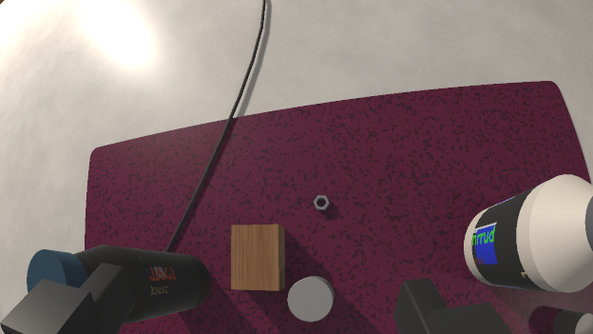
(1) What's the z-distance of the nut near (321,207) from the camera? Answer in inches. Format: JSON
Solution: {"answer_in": 8.4}
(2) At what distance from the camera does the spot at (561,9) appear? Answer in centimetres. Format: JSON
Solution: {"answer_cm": 24.3}
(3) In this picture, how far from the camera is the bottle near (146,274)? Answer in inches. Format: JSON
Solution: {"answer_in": 5.5}
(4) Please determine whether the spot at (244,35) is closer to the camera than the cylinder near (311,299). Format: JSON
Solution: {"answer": false}
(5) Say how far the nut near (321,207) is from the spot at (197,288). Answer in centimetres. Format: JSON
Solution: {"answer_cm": 10.1}
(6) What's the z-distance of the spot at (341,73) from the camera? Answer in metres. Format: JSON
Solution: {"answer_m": 0.251}
